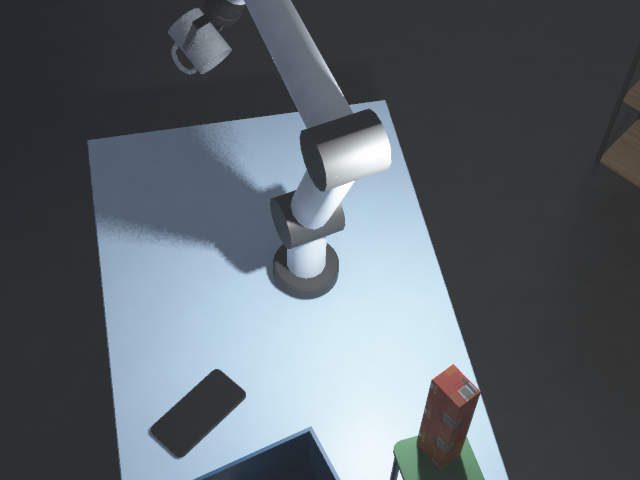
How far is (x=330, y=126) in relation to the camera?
4.687ft

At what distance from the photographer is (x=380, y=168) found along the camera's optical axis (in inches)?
57.23

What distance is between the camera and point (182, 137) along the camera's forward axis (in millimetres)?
2095

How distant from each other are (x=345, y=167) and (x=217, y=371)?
20.85 inches

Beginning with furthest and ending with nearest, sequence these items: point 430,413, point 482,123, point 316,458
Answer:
point 482,123, point 316,458, point 430,413

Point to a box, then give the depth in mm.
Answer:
(447, 415), 1280 mm

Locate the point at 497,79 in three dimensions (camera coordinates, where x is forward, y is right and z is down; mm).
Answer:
(3077, 527, -477)

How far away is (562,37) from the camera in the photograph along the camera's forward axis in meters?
3.188

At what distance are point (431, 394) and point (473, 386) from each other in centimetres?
5.7

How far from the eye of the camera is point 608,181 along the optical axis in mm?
2862

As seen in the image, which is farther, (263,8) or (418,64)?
(418,64)

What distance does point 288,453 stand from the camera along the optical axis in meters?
1.629

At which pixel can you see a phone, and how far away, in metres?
(198, 413), 1.734 metres

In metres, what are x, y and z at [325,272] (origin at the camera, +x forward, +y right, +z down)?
(1.872, 0.010, 0.059)

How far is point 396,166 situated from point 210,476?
2.566 feet

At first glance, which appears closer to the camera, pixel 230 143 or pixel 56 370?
pixel 230 143

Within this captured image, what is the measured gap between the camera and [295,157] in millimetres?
2072

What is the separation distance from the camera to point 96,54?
309.6cm

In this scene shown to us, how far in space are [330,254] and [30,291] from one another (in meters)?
1.039
